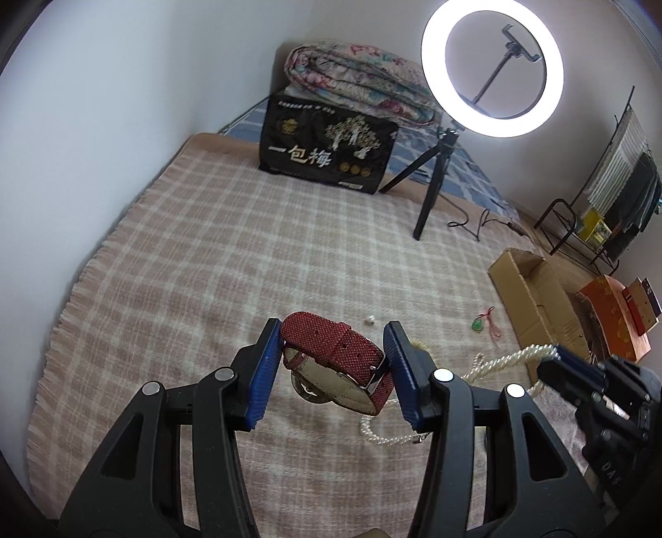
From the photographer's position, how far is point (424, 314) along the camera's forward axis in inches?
12.37

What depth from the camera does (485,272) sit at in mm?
420

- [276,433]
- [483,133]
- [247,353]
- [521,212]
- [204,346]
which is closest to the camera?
[247,353]

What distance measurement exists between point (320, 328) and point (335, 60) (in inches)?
42.03

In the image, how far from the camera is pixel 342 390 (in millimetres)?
103

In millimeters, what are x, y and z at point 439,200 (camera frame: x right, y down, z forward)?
(250, -142, 545)

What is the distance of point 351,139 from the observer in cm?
40.7

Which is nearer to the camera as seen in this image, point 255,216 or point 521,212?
point 255,216

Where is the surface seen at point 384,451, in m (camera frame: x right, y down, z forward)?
(0.050, 0.183, 0.191)

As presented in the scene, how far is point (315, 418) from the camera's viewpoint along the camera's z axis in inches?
7.94

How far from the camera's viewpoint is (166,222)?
297 millimetres

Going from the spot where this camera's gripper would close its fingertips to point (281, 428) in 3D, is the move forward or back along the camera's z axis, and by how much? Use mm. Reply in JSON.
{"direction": "forward", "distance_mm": 58}

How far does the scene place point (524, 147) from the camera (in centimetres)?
134.2

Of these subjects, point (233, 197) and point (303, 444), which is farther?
point (233, 197)

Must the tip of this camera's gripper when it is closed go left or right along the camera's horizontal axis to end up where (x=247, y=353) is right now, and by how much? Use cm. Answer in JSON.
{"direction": "left", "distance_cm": 3.2}

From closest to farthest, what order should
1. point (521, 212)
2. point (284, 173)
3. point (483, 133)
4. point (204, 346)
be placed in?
point (204, 346)
point (483, 133)
point (284, 173)
point (521, 212)

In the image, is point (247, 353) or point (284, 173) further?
point (284, 173)

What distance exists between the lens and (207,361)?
0.207 m

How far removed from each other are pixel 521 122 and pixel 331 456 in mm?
527

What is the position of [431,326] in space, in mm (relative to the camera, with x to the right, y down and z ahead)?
(129, 84, 304)

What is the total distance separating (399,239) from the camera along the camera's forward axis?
1.336 feet

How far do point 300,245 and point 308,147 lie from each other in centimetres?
19.1

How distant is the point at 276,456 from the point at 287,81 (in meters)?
1.428

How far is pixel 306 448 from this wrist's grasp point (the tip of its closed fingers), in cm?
14.3

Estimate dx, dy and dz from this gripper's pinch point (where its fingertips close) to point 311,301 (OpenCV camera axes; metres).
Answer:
(-0.023, 0.010, 0.154)

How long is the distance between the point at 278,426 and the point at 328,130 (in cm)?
42.5

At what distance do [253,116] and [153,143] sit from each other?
444mm
